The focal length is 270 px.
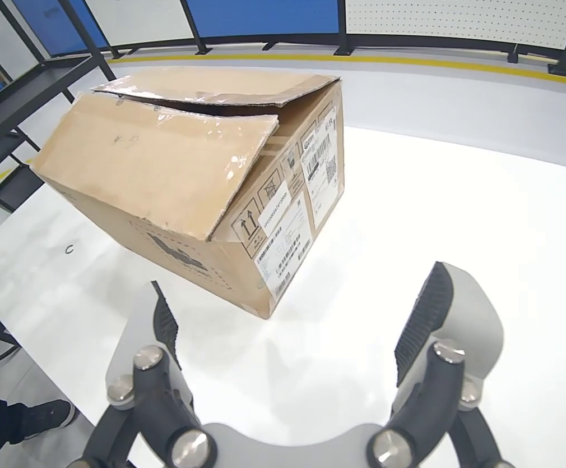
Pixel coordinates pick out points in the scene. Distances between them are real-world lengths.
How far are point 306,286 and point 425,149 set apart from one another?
0.30 m

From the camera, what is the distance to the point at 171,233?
23.0cm

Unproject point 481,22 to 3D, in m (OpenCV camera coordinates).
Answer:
(1.300, -1.401, 1.640)

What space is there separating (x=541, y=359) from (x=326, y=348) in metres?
0.21

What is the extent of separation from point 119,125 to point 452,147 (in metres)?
0.47

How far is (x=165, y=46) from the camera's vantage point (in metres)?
2.83

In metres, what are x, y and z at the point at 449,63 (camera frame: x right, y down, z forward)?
(1.170, -1.202, 1.816)

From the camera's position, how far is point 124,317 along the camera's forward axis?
37.6cm

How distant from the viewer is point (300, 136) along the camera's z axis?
0.26 metres

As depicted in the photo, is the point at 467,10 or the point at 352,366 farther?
the point at 467,10

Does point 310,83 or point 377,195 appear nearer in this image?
point 310,83

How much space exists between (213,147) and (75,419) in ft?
4.42

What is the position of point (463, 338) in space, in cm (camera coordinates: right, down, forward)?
(5.1, 3.0, 7.1)

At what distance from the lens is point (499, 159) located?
1.258 feet

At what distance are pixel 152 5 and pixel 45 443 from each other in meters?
3.23

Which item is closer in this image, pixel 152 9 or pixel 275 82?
pixel 275 82

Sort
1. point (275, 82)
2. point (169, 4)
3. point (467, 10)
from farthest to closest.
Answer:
point (169, 4) > point (467, 10) > point (275, 82)

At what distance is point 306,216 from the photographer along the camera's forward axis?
12.92 inches

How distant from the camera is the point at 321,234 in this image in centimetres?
37.9

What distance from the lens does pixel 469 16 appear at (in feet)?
5.43

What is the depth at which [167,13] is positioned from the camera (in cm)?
251.3

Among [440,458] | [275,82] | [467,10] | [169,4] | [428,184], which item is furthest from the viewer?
[169,4]

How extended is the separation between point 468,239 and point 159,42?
135.71 inches
